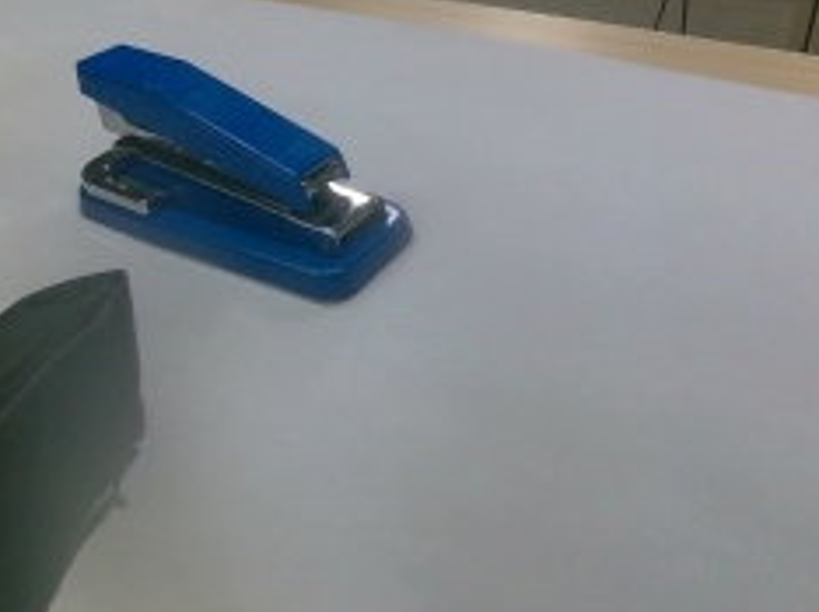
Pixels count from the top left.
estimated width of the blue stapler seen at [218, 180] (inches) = 2
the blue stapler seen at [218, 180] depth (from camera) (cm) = 27
